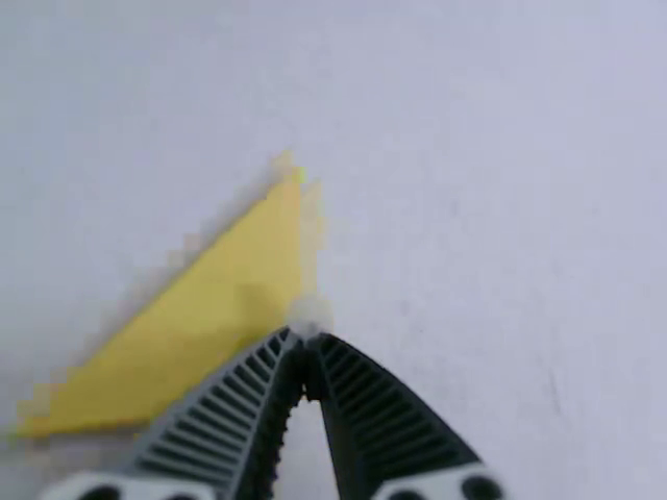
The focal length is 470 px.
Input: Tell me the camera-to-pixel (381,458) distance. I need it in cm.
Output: 8.5 cm
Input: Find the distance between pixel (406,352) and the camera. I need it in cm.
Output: 15.1 cm
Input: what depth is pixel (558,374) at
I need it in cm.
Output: 17.3 cm
